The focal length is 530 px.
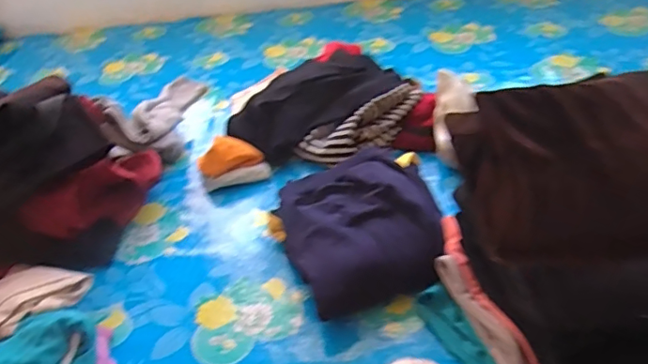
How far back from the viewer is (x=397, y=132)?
1.17m

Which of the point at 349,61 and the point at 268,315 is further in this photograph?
the point at 349,61

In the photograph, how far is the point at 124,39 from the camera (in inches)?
67.81

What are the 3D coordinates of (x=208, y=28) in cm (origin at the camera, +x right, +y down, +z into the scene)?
(-36.9, -49.4, 173.8)

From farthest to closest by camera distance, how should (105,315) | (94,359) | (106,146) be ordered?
(106,146) > (105,315) > (94,359)

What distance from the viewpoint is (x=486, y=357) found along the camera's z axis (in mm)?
765

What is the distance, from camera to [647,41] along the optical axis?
137.5 centimetres

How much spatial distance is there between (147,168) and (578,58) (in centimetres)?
110.7

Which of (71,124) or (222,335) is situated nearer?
(222,335)

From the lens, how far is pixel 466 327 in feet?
2.65

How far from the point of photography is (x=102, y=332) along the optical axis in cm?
89.2

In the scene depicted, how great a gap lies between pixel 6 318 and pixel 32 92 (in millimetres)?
405

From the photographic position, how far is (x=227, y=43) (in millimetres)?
1620

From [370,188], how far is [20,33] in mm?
1435

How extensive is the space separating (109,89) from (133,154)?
49.2 centimetres

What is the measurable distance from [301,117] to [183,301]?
0.50 m

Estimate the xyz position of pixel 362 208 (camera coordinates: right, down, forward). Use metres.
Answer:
(0.071, 0.048, 0.925)

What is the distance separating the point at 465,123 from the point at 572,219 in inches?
7.13

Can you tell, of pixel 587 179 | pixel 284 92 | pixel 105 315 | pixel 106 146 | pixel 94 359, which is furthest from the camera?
pixel 284 92

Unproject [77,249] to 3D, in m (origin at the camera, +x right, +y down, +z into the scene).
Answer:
(-0.476, 0.131, 1.046)

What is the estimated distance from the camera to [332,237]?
900 mm

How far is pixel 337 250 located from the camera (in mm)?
880

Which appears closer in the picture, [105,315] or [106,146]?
[105,315]
